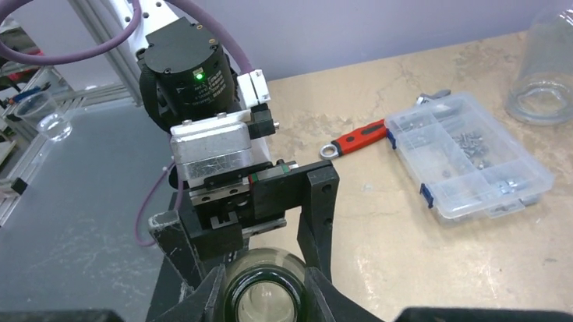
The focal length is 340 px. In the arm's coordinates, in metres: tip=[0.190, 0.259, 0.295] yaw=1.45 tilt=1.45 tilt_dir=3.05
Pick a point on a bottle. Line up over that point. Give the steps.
Bottle: at (266, 317)
Where the gripper would land: (268, 274)
Offset right in the image ≈ 0.004 m
Offset up in the image ≈ -0.026 m
Image right, in the arm's axes = (cos(yaw), sin(yaw)) = (cos(1.45), sin(1.45)) = (0.121, 0.993)
Image up, in the arm's axes = (-sin(yaw), cos(yaw)) = (-0.993, 0.121)
Move = offset right × image right + offset up × image up = 0.004 × (0.121, 0.993) + (-0.026) × (-0.993, 0.121) = (0.026, 0.001) m
New position = tip + move = (0.190, 0.259) + (0.026, 0.001) = (0.216, 0.260) m
Distance to move = √(0.026² + 0.001²) = 0.026 m
Already lined up (within 0.02 m)? 0.026 ≥ 0.02, so no
